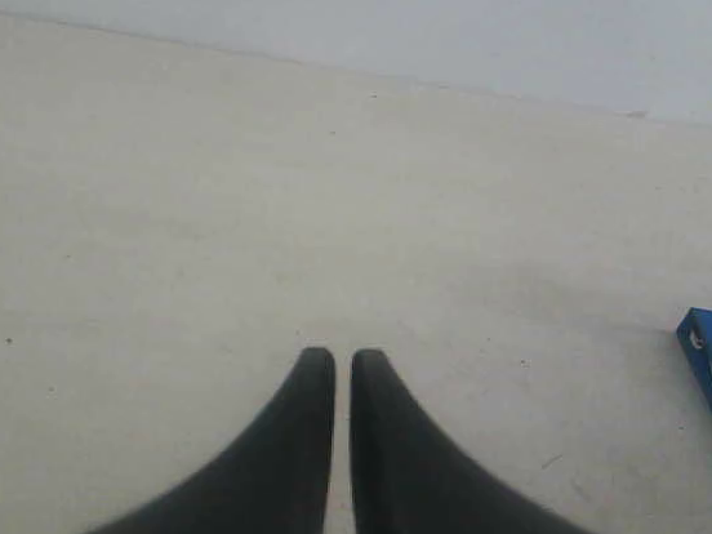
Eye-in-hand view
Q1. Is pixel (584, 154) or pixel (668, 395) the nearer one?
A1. I'd say pixel (668, 395).

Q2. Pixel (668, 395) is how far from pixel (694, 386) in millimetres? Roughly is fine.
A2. Around 22mm.

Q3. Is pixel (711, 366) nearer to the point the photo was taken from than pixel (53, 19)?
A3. yes

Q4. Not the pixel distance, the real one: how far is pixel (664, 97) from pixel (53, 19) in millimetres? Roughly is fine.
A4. That's roughly 623mm.

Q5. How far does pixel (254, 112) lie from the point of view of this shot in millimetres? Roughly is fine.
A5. 549mm or so.

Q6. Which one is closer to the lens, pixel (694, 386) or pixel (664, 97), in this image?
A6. I'd say pixel (694, 386).

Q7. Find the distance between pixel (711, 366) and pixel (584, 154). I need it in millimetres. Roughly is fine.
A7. 283mm

